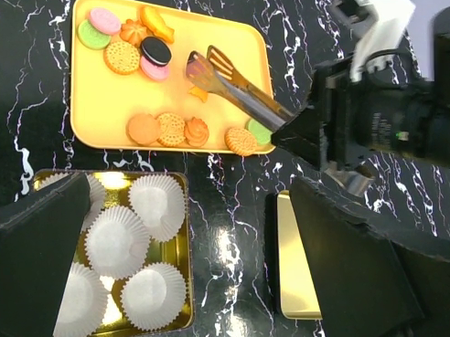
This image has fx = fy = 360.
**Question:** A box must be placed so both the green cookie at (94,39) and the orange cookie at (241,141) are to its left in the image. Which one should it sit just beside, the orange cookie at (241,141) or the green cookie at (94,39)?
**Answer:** the orange cookie

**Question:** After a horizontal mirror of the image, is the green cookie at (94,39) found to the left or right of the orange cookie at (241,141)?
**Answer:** right

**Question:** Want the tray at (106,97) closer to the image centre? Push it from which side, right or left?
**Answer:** left

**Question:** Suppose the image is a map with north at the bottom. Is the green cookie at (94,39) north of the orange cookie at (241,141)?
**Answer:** no

